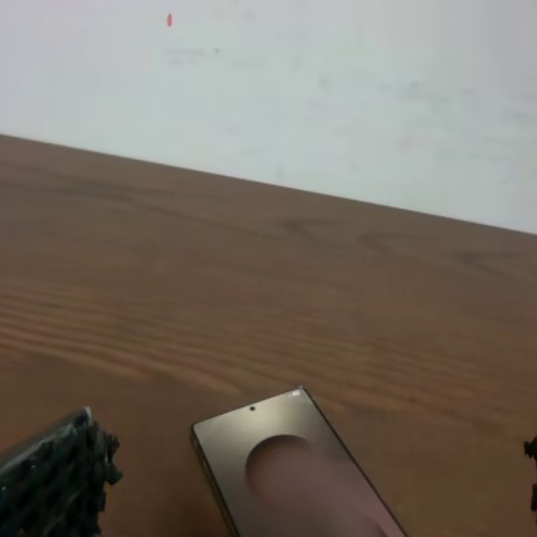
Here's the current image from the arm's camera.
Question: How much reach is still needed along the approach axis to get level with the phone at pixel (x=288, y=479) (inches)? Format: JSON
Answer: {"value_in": 4.5}

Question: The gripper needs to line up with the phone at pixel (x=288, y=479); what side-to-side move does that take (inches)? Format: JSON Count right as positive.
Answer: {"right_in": -0.9}

